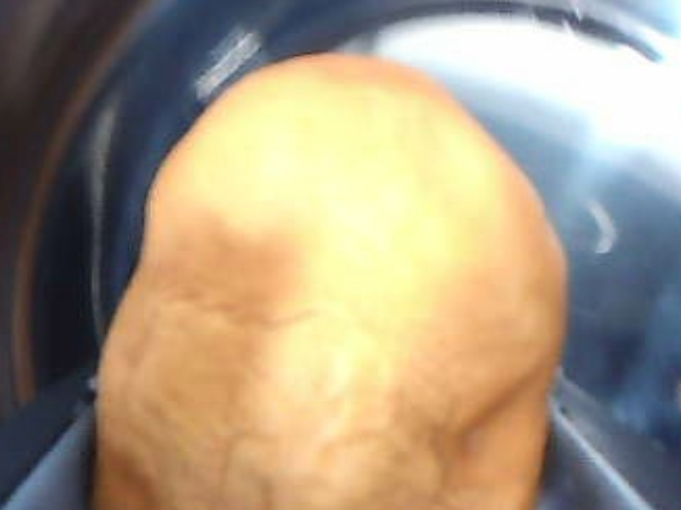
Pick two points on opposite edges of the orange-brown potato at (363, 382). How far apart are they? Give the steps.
Real span ≈ 4.7 cm
Endpoints: (99, 372), (552, 390)
Apparent span = √((552 - 99)² + (390 - 372)²) = 453 px
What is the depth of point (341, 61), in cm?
10.7
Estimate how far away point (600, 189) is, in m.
0.18
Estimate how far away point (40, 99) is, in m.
0.16
